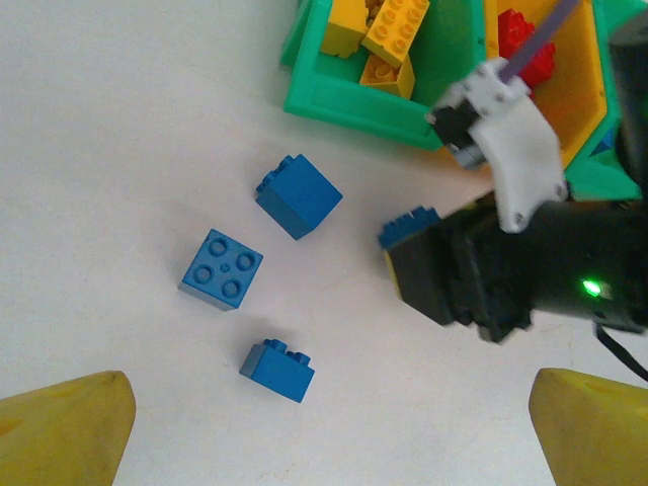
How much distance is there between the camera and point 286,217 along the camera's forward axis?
0.815 ft

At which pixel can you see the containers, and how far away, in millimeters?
(344,101), 258 millimeters

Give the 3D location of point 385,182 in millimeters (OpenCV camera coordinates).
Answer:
(46, -46, 305)

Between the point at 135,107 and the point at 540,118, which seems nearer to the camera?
the point at 540,118

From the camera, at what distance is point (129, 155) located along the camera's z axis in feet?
0.772

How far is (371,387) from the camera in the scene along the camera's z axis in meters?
0.266

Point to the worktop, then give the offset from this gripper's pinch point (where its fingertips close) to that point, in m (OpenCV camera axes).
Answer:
[122,153], offset (-0.121, -0.088, 0.141)

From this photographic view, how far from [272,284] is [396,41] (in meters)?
0.189

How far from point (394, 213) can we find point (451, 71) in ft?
0.352

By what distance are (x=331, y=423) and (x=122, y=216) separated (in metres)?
0.178

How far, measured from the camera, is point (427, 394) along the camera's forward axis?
0.925 feet

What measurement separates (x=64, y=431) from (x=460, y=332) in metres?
0.279

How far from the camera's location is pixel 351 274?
27.8 cm

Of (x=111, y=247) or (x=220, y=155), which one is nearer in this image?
(x=111, y=247)

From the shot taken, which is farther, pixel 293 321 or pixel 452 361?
pixel 452 361

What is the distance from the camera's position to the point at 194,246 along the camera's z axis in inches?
9.45

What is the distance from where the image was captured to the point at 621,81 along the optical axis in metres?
0.118

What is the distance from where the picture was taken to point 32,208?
0.210m

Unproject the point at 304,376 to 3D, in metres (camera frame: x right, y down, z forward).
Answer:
(-0.011, 0.073, 0.218)
